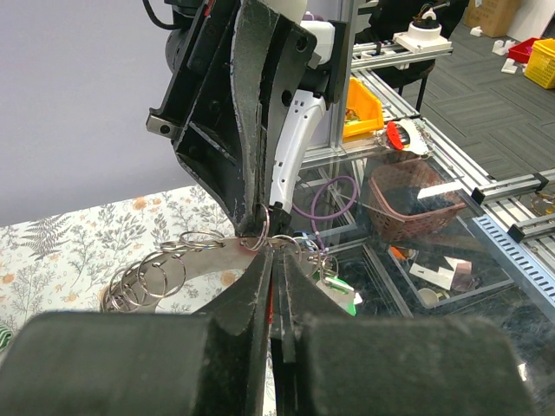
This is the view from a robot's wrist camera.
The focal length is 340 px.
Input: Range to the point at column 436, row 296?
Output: Looks like 568 mm.
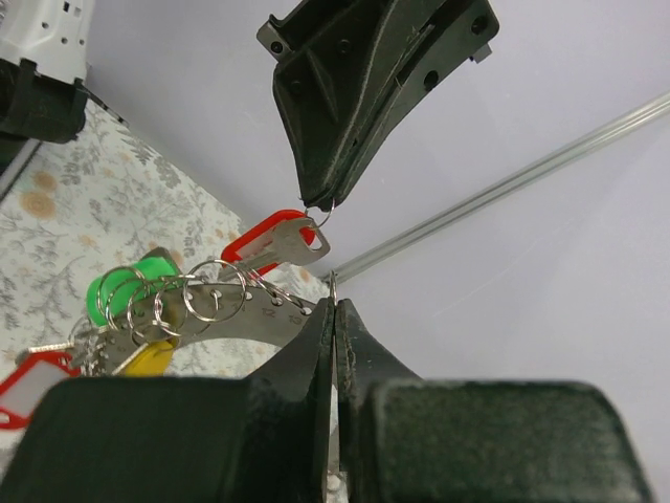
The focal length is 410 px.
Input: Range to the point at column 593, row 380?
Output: Looks like 673 mm.
